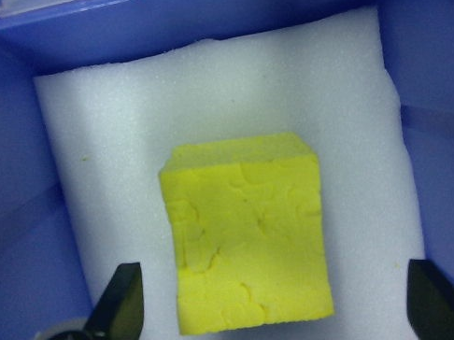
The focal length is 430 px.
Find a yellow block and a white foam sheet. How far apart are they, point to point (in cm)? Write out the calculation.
Yellow block: pixel (242, 197), depth ≈ 16.1 cm
White foam sheet: pixel (315, 80), depth ≈ 21.1 cm
Gap in the image plane ≈ 6.0 cm
Depth gap = 21.1 − 16.1 = 5.0 cm
Total distance = √(gap in the image plane² + depth gap²) = √(6.0² + 5.0²) = 7.8 cm
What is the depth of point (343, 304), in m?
0.22
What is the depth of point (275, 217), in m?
0.16
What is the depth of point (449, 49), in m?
0.16
